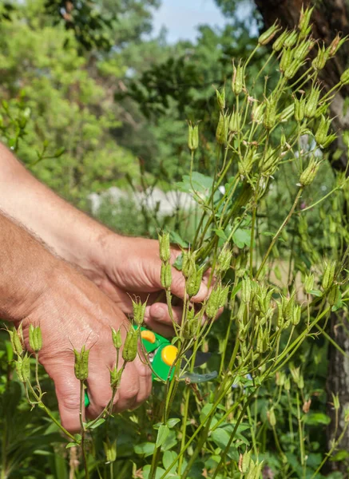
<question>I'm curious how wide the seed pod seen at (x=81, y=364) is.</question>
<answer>1 centimeter</answer>
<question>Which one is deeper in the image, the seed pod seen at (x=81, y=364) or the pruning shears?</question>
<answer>the pruning shears</answer>
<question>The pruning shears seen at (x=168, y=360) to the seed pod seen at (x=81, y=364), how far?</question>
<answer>18 centimeters</answer>
